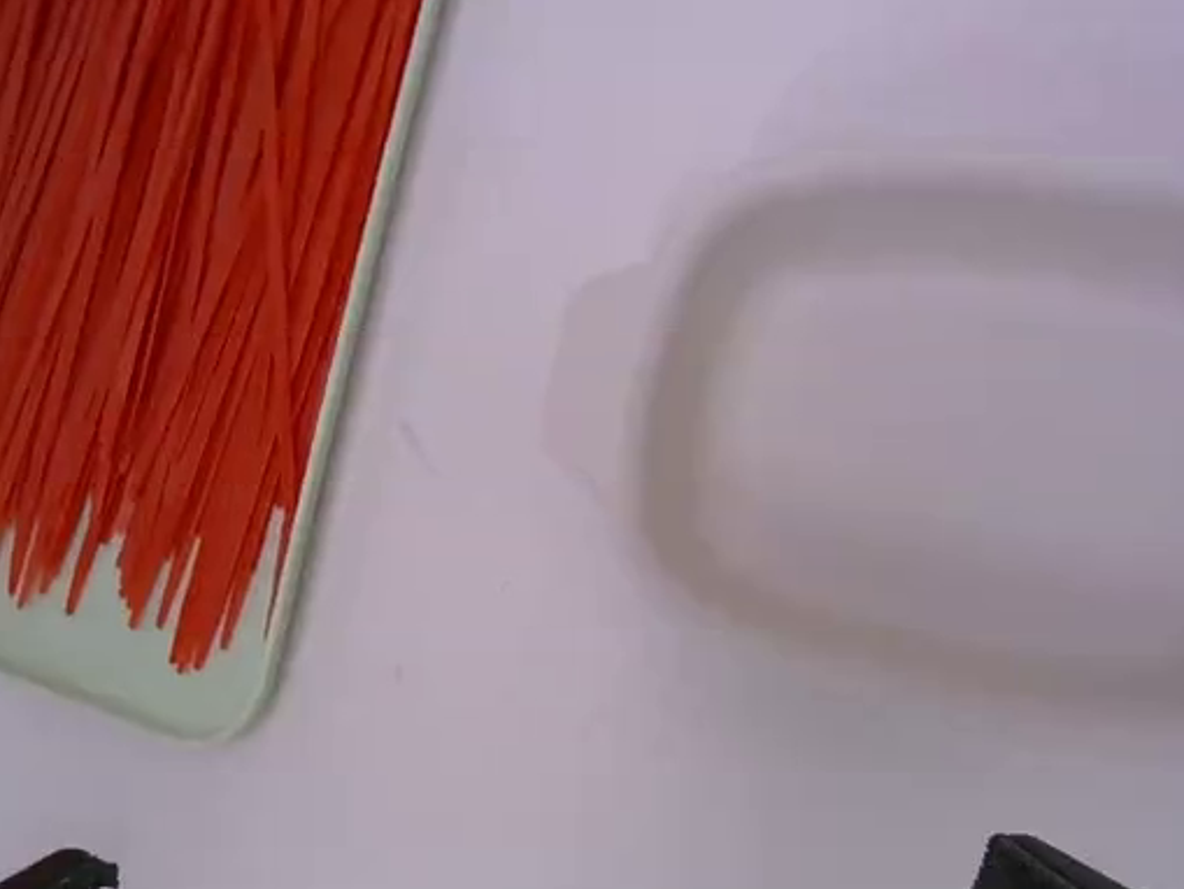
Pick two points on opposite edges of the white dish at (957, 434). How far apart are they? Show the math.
Physical span ≈ 14.7 cm
Edge pixels: (951, 675), (976, 180)
Span in the image = √((976 - 951)² + (675 - 180)²) = 496 px
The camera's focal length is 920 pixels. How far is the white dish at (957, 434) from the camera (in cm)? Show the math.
Depth = focal length · physical span / span in the image = 920 · 14.7 / 496 = 27.3 cm
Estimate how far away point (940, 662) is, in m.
0.271
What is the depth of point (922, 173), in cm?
27.7
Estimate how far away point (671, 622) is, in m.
0.297
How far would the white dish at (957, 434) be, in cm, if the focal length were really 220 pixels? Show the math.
Depth = focal length · physical span / span in the image = 220 · 14.7 / 496 = 6.5 cm
